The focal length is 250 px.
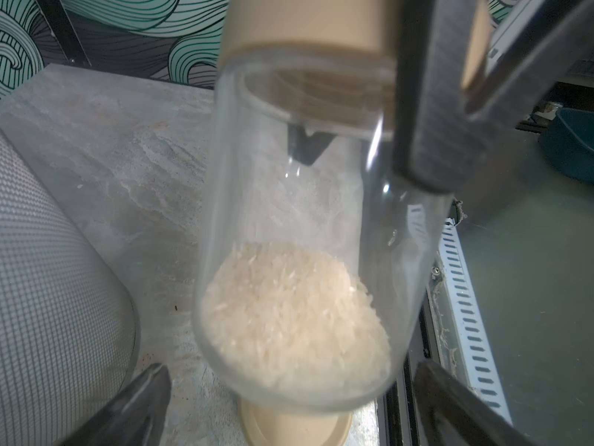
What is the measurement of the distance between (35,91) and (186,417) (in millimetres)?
653

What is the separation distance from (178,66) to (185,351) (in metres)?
0.622

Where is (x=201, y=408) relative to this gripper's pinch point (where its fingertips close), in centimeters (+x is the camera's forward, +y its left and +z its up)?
(15.8, 9.7, -12.7)

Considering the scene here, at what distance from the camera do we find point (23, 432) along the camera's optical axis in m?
0.147

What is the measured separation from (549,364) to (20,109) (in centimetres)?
93.0

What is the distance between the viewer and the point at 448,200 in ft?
0.327

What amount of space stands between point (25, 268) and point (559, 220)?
700 mm

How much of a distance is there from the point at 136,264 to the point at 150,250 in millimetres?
23

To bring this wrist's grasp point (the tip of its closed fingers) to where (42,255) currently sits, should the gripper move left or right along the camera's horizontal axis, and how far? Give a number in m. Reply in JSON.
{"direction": "left", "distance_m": 0.139}

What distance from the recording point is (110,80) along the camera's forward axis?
1.800ft

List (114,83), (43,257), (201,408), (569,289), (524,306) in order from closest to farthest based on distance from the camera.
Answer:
(43,257) → (201,408) → (524,306) → (569,289) → (114,83)

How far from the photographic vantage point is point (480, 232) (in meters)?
0.421

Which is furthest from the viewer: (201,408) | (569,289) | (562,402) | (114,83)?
(114,83)

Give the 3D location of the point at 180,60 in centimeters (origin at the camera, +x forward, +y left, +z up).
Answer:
(60.5, 28.1, 36.7)

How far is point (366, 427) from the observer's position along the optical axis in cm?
25.6

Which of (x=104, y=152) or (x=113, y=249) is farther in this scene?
(x=104, y=152)

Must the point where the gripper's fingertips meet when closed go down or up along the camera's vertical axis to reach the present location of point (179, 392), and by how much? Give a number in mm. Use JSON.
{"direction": "down", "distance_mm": 115}

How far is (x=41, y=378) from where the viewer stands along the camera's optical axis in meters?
0.144

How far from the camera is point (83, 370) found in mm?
180

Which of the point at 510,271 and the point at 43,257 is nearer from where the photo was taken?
the point at 43,257

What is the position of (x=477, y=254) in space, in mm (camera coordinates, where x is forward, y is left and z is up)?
(393, -282, -46)

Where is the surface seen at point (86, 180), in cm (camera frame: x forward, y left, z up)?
(38.9, 33.3, 6.3)

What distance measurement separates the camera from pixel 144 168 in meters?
0.418

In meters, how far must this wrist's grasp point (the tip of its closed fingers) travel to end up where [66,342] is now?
0.161

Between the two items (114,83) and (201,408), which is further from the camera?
(114,83)

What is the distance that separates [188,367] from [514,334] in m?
0.410

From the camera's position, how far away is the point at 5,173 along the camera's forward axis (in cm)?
11.8
